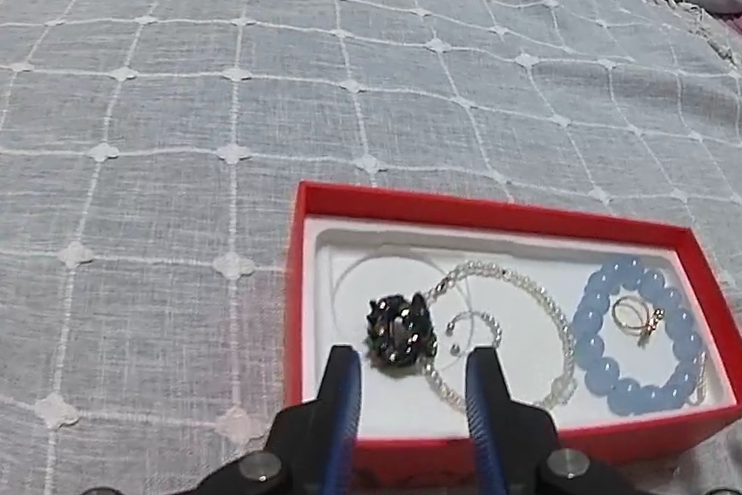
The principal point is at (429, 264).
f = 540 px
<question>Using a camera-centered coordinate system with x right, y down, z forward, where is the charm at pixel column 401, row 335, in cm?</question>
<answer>[-0.3, 3.3, 16.5]</answer>
